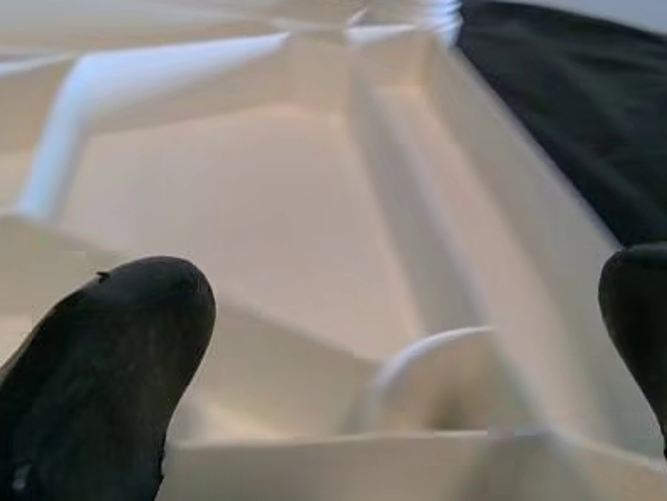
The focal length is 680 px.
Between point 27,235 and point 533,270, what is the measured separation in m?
0.145

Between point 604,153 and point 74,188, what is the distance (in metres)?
0.265

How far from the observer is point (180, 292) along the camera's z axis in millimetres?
93

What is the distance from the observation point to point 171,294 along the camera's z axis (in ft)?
0.297

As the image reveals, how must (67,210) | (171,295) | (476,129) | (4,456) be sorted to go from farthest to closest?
(476,129), (67,210), (171,295), (4,456)

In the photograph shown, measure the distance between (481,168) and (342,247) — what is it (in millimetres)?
80

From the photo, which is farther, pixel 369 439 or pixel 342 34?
pixel 342 34

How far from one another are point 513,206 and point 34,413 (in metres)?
0.199

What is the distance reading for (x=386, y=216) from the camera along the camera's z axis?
229 millimetres

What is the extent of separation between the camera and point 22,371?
2.60 inches

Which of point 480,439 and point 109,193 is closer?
point 480,439

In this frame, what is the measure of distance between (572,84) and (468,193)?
0.231 meters

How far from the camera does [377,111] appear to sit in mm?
271

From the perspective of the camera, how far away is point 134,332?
3.02 inches

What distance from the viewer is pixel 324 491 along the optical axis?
0.125 m

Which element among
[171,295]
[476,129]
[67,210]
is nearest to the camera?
[171,295]

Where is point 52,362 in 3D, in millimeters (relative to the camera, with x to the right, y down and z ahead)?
(-27, 11, 66)

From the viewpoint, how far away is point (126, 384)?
75mm

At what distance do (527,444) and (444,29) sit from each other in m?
0.250

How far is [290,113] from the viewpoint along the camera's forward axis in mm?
286

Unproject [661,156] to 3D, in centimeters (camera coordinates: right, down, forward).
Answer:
(18.2, -5.2, 36.8)

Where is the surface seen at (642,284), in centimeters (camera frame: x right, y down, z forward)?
(4.2, 0.4, 9.0)
